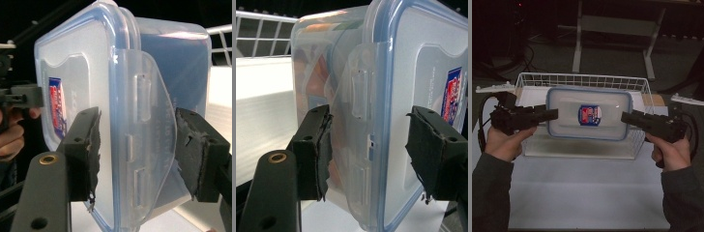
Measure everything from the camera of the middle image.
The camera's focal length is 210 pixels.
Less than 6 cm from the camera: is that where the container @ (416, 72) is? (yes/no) No
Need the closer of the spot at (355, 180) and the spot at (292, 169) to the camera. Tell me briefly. The spot at (292, 169), it seems.
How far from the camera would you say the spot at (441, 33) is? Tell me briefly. Maybe 16.5 cm.
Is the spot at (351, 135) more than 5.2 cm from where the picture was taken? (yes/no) Yes
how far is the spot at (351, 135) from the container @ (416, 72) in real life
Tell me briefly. Close to 5.9 cm.
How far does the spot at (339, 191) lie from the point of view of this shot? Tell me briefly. Roughly 14.2 cm from the viewpoint.
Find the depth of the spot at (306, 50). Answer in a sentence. The depth is 13.2 cm.
